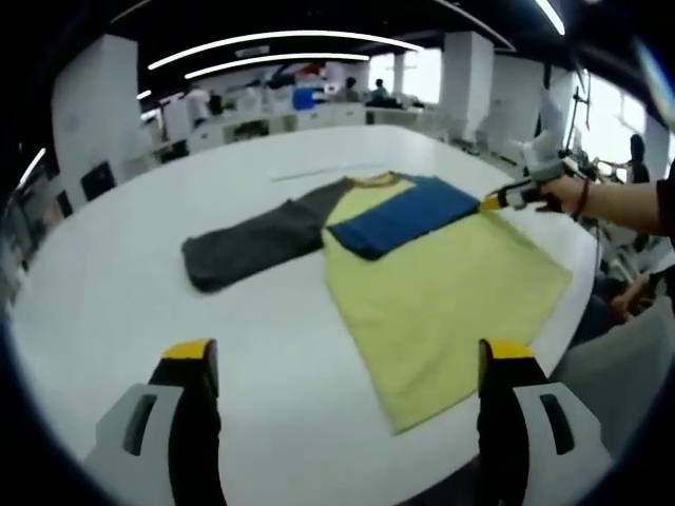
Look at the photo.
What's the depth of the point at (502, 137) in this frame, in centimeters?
Approximately 335 centimeters.
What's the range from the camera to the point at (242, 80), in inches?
Approximately 169 inches.
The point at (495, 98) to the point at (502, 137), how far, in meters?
Approximately 0.89 meters.
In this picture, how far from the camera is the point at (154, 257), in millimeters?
Approximately 275 millimeters.
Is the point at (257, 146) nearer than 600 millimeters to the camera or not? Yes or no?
No.
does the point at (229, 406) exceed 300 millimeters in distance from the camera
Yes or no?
No.
